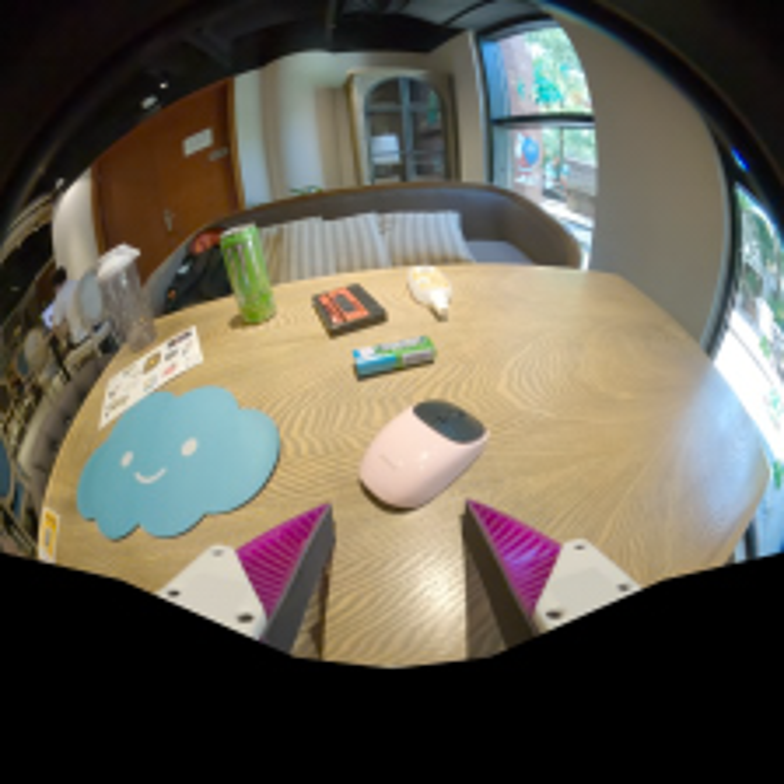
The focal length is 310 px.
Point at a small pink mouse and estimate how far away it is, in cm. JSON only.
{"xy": [421, 449], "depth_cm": 20.3}
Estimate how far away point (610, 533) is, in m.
0.16
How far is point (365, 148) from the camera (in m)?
1.80
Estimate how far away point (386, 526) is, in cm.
19.5
